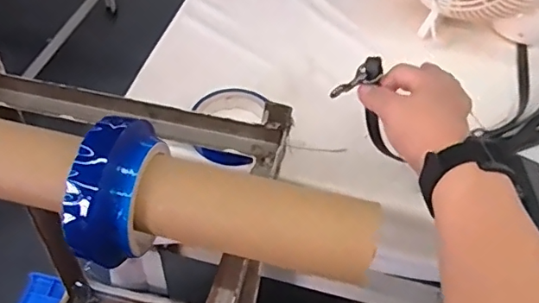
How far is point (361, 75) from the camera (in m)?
0.446
